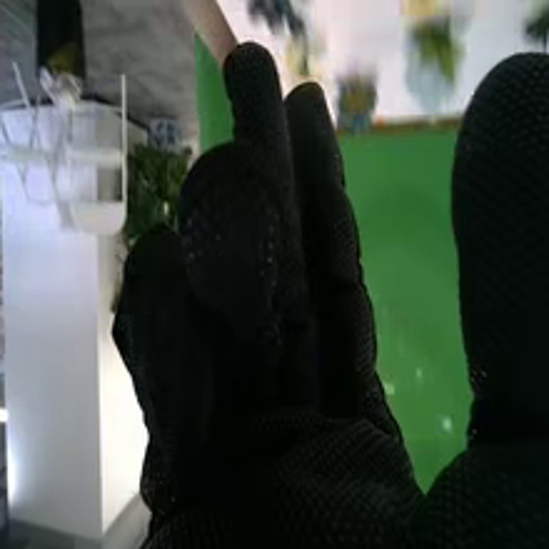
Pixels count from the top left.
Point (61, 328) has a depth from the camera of 2.53 m.
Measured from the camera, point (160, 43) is 1.80 m away.
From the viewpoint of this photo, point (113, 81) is 2.19 m away.
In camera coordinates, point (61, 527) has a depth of 2.56 m.
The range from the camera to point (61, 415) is 2.54 m.
